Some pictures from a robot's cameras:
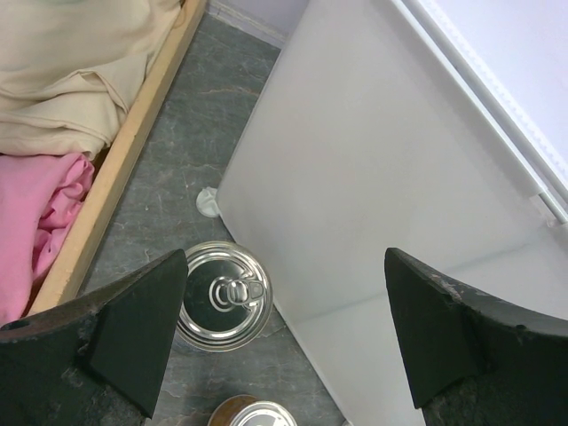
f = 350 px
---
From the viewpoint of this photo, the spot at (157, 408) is 31.3 cm away.
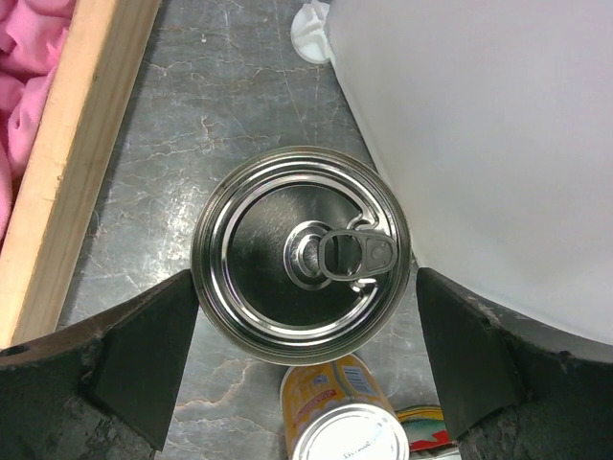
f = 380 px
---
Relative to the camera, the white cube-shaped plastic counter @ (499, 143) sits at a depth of 12.5 cm.
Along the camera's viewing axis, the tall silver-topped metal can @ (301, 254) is 14.4 cm out.
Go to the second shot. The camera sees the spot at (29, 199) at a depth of 17.6 cm.
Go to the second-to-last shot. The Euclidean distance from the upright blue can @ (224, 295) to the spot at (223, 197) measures 13.3 cm.
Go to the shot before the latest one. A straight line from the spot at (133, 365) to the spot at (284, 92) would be 18.4 cm long.
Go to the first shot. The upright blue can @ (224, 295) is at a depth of 27.2 cm.
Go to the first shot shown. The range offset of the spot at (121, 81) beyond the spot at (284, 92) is 12.4 cm.
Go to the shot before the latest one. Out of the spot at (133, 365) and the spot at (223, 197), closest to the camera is the spot at (133, 365).
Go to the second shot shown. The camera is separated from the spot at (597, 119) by 8.8 cm.
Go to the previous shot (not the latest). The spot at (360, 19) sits 16.6 cm from the camera.
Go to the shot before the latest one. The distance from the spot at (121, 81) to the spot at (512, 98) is 35.0 cm.
